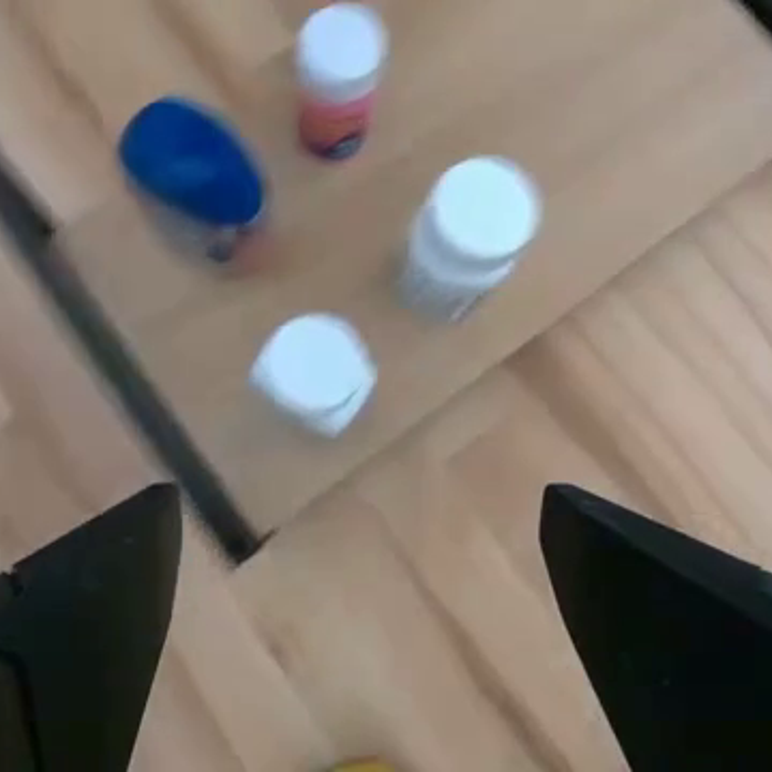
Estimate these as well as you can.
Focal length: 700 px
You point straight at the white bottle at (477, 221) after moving 2 inches to the right and 1 inch up.
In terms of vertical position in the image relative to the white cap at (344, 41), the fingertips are further down.
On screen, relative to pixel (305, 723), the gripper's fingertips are higher.
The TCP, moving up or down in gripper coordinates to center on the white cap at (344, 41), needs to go 4 inches up.
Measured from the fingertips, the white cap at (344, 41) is 10 inches away.
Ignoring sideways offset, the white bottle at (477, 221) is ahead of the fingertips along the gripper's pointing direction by 7 inches.
